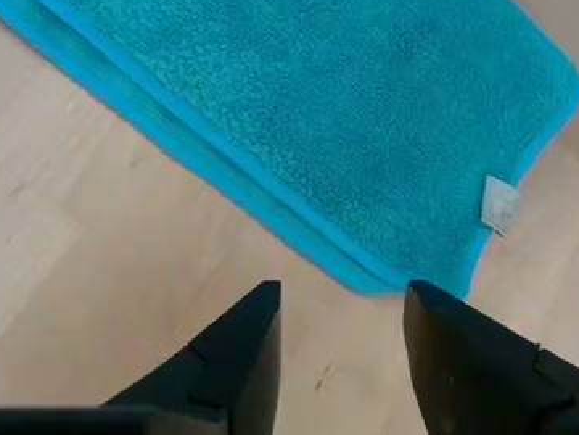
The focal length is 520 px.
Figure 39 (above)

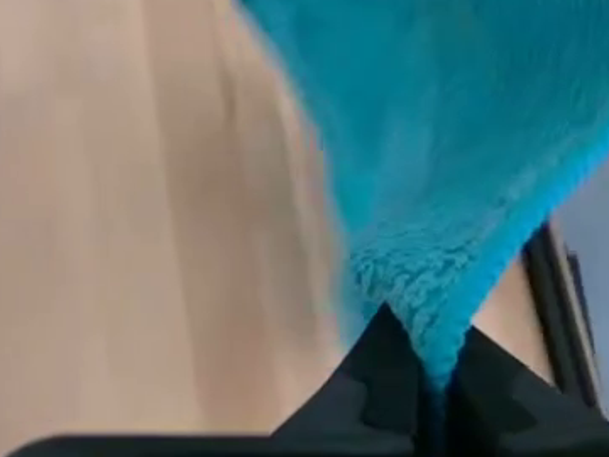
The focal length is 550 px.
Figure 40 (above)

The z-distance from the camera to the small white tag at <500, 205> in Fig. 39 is 239 millimeters.
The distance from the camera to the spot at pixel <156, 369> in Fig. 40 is 347 millimeters.
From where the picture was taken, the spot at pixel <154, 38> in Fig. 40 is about 401 millimeters away.
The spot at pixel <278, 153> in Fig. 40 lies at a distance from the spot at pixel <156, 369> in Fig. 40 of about 166 millimeters.
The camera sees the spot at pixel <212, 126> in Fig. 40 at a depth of 392 millimeters.
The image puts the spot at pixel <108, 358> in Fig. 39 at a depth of 185 millimeters.
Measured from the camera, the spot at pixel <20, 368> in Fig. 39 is 176 millimeters away.
